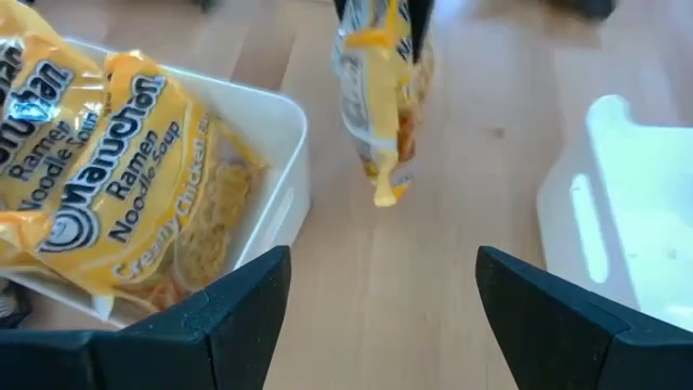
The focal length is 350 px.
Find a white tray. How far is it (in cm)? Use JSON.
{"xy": [263, 114], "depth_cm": 20.7}
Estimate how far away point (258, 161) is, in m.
0.237
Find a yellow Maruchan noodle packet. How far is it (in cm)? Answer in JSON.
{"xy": [374, 38], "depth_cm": 15.7}
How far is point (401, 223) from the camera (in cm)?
24.4
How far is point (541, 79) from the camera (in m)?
0.294
